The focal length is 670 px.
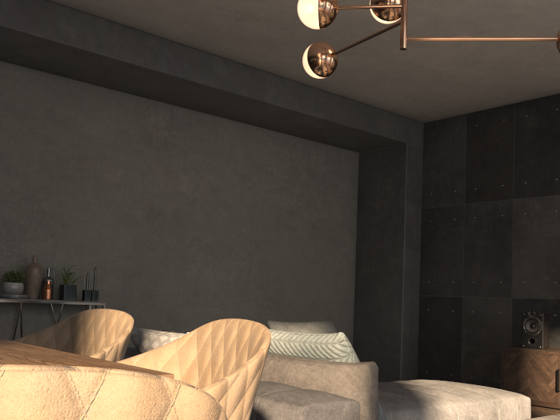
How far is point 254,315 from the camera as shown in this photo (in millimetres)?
7058

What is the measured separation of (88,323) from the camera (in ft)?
6.78

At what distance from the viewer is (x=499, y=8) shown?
4.95 m

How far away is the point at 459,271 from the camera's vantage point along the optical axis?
7.35 metres

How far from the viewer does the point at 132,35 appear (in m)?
5.54

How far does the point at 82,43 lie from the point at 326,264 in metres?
3.82

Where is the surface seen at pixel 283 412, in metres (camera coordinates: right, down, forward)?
(0.01, 0.62, 2.01)

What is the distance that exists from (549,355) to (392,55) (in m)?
2.99

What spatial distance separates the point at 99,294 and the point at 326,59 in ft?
11.1

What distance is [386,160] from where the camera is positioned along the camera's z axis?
797cm

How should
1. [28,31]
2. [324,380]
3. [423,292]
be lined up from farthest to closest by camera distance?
[423,292] > [28,31] > [324,380]

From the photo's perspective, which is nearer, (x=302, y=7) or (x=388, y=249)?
(x=302, y=7)

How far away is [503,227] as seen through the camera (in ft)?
23.0

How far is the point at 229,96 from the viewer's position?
20.6 ft

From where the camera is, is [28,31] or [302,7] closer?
[302,7]

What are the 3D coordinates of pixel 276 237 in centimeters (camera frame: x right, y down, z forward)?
(-4, 31, 734)

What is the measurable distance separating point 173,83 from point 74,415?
5.74m

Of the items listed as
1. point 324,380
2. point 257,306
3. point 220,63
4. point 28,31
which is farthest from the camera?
point 257,306

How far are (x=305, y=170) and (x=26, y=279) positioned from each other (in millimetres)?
3456

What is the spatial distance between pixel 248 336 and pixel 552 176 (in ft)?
19.5

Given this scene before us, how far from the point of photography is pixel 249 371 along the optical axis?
4.20 feet

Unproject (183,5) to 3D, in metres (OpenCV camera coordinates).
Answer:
(-0.73, -1.52, 5.10)
